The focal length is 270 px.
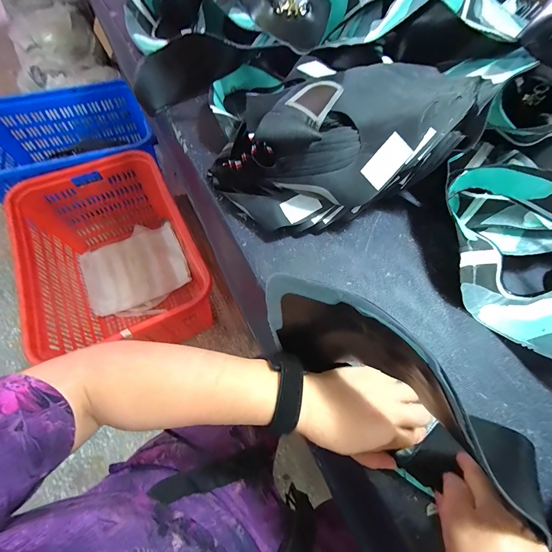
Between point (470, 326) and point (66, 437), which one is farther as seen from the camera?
point (470, 326)

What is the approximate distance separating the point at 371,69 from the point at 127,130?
4.944 ft

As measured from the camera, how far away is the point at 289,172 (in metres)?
0.33

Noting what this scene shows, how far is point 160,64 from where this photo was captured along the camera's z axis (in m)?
0.39

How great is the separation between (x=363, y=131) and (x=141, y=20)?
2.117ft

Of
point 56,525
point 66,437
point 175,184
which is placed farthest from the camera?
point 175,184

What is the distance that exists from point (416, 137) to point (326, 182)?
107mm

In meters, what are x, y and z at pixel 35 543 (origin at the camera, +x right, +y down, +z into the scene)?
(-0.129, 0.144, 0.148)

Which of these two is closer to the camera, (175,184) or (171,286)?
(171,286)

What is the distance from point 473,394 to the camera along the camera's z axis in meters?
0.29

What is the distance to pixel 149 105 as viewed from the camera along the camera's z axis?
43.7cm

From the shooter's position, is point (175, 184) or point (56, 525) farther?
point (175, 184)

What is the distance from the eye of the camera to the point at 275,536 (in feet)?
1.15

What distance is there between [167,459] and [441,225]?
0.49 m

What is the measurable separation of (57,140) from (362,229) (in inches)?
65.33

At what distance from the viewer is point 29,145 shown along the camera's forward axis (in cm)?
132.3

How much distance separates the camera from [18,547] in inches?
5.57

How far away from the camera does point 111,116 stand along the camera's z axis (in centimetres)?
137.2

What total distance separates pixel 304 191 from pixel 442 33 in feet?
0.90

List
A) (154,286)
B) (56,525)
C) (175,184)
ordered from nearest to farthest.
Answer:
(56,525) → (154,286) → (175,184)

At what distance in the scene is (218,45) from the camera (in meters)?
0.38

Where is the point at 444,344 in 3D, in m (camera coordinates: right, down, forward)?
(0.191, 0.078, 0.311)

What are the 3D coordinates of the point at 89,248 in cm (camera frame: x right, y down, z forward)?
(-83.1, -12.2, 122.6)
